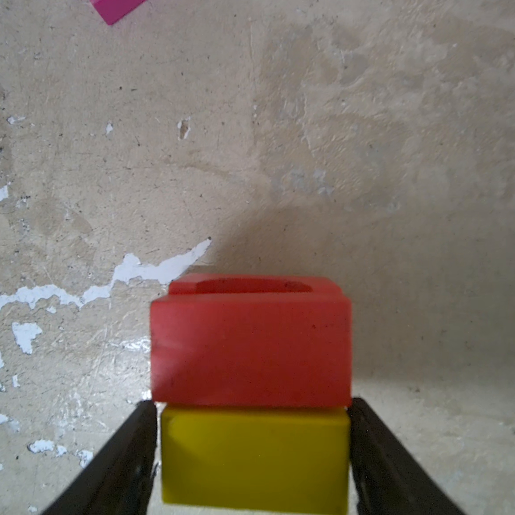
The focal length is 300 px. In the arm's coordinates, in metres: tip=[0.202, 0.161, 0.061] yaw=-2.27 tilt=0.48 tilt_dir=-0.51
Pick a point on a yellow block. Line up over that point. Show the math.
Yellow block: at (239, 458)
Going straight down, the gripper lands at: (245, 418)
Error right in the image ~ -0.002 m
Error up in the image ~ -0.007 m
Image right, in the arm's axes = (cos(yaw), sin(yaw)) = (cos(-2.27), sin(-2.27)) = (-0.644, -0.765)
Image up, in the arm's axes = (-sin(yaw), cos(yaw)) = (0.765, -0.644)
Move = error right * image right + error up * image up = -0.002 * (-0.644, -0.765) + (-0.007) * (0.765, -0.644) = (-0.004, 0.006) m
New position = tip + move = (0.202, 0.161) + (-0.004, 0.006) = (0.198, 0.167) m
Length of the move = sqrt((-0.004)**2 + 0.006**2) = 0.007 m
Already lined up (within 0.02 m)? 0.007 < 0.02, so yes
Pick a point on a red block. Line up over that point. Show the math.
Red block: at (251, 338)
Going straight down, the gripper lands at: (245, 418)
Error right in the image ~ 0.002 m
Error up in the image ~ 0.025 m
Image right, in the arm's axes = (cos(yaw), sin(yaw)) = (cos(-2.27), sin(-2.27)) = (-0.644, -0.765)
Image up, in the arm's axes = (-sin(yaw), cos(yaw)) = (0.765, -0.644)
Move = error right * image right + error up * image up = 0.002 * (-0.644, -0.765) + 0.025 * (0.765, -0.644) = (0.018, -0.018) m
New position = tip + move = (0.202, 0.161) + (0.018, -0.018) = (0.220, 0.143) m
Length of the move = sqrt(0.018**2 + (-0.018)**2) = 0.025 m
Already lined up (within 0.02 m)? 0.025 >= 0.02, so no
